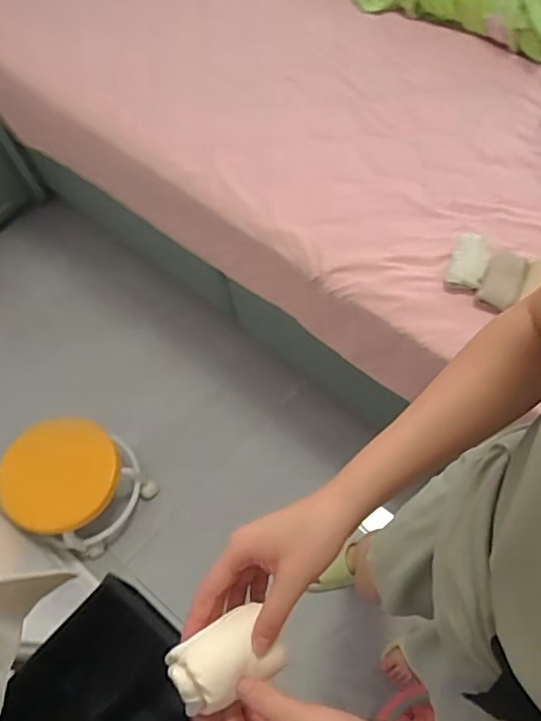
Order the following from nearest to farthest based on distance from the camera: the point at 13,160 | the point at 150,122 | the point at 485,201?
the point at 485,201
the point at 150,122
the point at 13,160

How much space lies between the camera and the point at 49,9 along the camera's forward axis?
1455 millimetres

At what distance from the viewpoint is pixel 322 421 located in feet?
4.990

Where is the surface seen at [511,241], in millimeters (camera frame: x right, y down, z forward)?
(428, -207, 994)

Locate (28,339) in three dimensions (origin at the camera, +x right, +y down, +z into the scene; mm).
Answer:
(-713, -56, 1776)

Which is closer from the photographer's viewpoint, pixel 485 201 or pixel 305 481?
pixel 485 201

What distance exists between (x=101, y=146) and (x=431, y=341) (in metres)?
0.805

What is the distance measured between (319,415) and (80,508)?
63.2 centimetres

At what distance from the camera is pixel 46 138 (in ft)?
4.849

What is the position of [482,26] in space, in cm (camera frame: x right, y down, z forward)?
(46.4, -72.1, 126.4)

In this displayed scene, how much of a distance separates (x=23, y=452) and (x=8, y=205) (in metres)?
0.910

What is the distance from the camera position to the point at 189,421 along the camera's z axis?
58.17 inches

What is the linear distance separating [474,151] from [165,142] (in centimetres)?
60.8

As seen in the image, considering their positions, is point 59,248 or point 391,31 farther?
point 59,248

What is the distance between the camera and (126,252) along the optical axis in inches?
67.64

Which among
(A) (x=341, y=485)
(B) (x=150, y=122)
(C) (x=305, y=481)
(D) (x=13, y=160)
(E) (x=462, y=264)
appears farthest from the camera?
(D) (x=13, y=160)

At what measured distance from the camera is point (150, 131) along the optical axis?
119.7cm

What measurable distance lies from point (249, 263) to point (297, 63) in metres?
0.496

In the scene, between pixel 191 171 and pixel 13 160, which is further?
pixel 13 160

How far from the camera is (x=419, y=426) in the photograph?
1.303 ft

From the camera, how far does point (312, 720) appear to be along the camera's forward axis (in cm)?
31.6

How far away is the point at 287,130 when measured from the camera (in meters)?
1.180

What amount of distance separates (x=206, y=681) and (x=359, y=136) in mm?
1070
